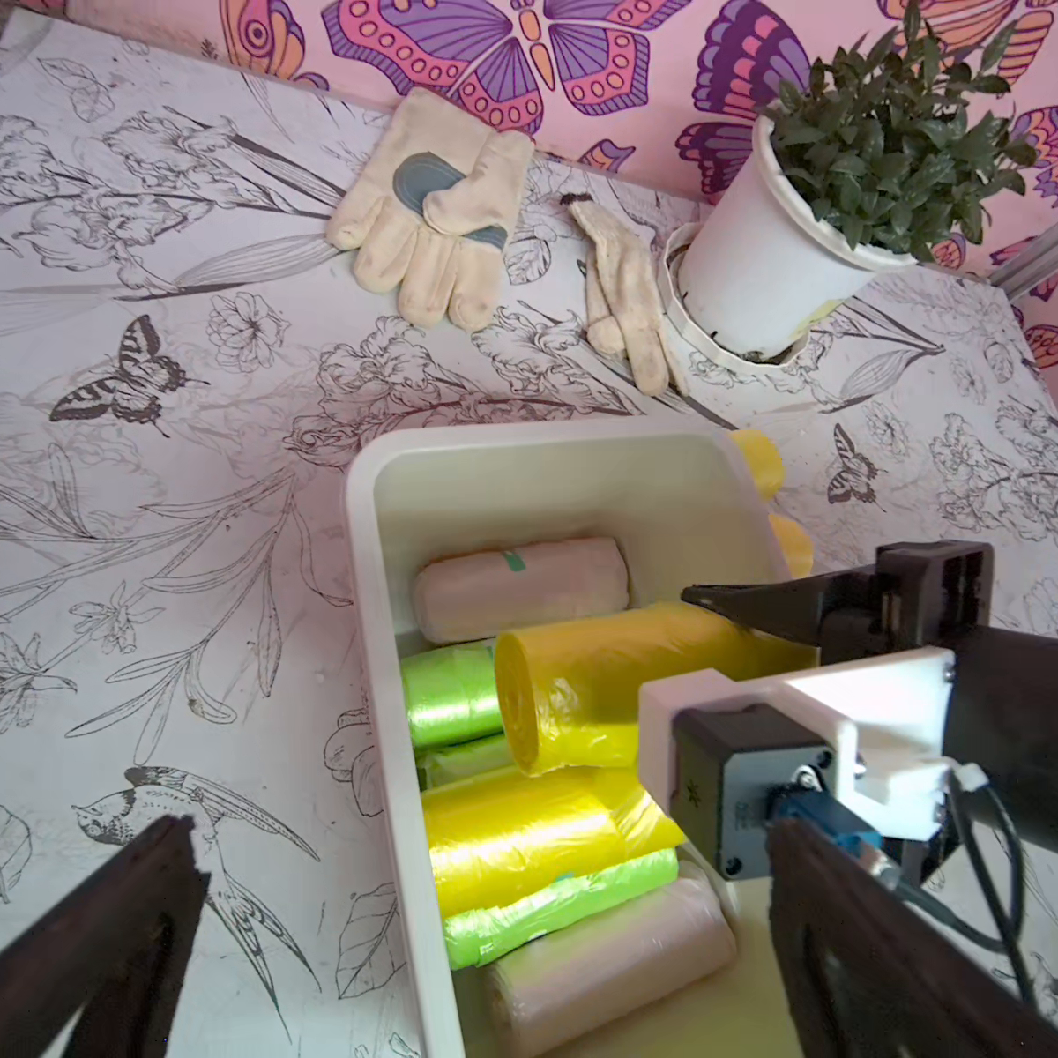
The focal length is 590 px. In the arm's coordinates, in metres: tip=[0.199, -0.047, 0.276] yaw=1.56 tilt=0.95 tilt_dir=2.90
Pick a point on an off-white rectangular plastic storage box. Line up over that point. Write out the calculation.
Off-white rectangular plastic storage box: at (452, 490)
Where the gripper would land: (340, 829)
Error right in the picture ~ 0.031 m
Error up in the picture ~ 0.146 m
Picture right, in the arm's axes = (cos(yaw), sin(yaw)) = (cos(1.56), sin(1.56)) = (0.011, 1.000)
Picture up, in the arm's axes = (-sin(yaw), cos(yaw)) = (-1.000, 0.011)
Move = error right * picture right + error up * picture up = 0.031 * (0.011, 1.000) + 0.146 * (-1.000, 0.011) = (-0.146, 0.033) m
New position = tip + move = (0.199, -0.047) + (-0.146, 0.033) = (0.053, -0.014) m
Distance to move = sqrt((-0.146)**2 + 0.033**2) = 0.150 m
Lined up before moving (within 0.02 m)? 0.150 >= 0.02, so no
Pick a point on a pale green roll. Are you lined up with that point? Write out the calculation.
Pale green roll: at (458, 762)
Where the gripper would land: (340, 829)
Error right in the picture ~ 0.055 m
Error up in the picture ~ 0.031 m
Picture right, in the arm's axes = (cos(yaw), sin(yaw)) = (cos(1.56), sin(1.56)) = (0.011, 1.000)
Picture up, in the arm's axes = (-sin(yaw), cos(yaw)) = (-1.000, 0.011)
Move = error right * picture right + error up * picture up = 0.055 * (0.011, 1.000) + 0.031 * (-1.000, 0.011) = (-0.030, 0.055) m
New position = tip + move = (0.199, -0.047) + (-0.030, 0.055) = (0.169, 0.008) m
Distance to move = sqrt((-0.030)**2 + 0.055**2) = 0.063 m
Lined up (within 0.02 m)? 0.063 >= 0.02, so no
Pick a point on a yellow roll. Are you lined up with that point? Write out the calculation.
Yellow roll: at (576, 670)
Where the gripper would land: (340, 829)
Error right in the picture ~ 0.069 m
Error up in the picture ~ 0.053 m
Picture right, in the arm's axes = (cos(yaw), sin(yaw)) = (cos(1.56), sin(1.56)) = (0.011, 1.000)
Picture up, in the arm's axes = (-sin(yaw), cos(yaw)) = (-1.000, 0.011)
Move = error right * picture right + error up * picture up = 0.069 * (0.011, 1.000) + 0.053 * (-1.000, 0.011) = (-0.052, 0.070) m
New position = tip + move = (0.199, -0.047) + (-0.052, 0.070) = (0.147, 0.023) m
Distance to move = sqrt((-0.052)**2 + 0.070**2) = 0.087 m
Lined up (within 0.02 m)? 0.087 >= 0.02, so no
